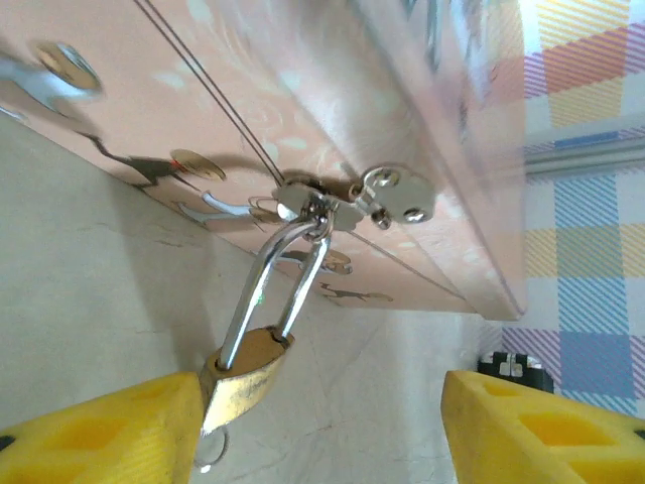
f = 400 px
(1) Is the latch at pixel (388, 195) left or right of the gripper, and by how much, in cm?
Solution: 1.4 cm right
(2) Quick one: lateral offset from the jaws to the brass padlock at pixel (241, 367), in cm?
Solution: 2.2 cm left
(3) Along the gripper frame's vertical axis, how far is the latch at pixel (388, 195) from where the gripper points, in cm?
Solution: 4.5 cm up
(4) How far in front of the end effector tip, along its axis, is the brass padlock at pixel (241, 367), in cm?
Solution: around 1.6 cm
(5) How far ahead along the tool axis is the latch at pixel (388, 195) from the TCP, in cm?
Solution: around 1.2 cm
